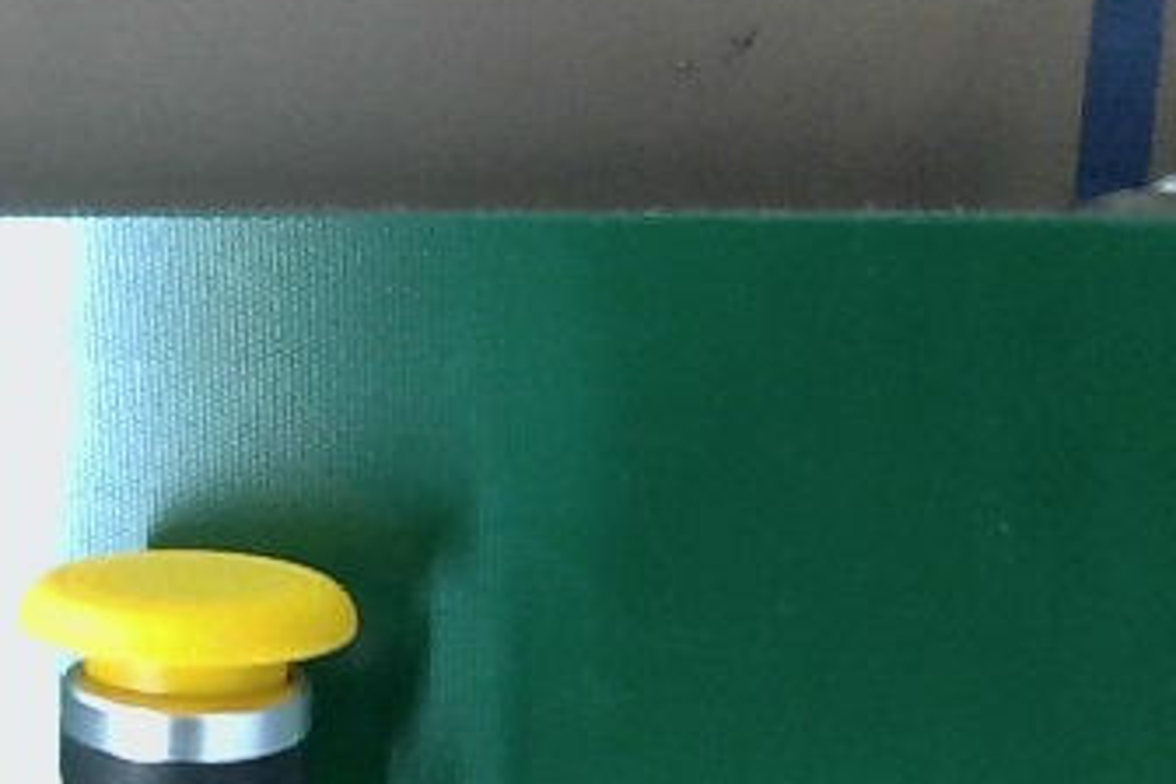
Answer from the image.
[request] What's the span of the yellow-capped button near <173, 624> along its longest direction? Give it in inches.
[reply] 1.5
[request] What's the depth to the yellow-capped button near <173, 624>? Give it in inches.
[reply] 6.9
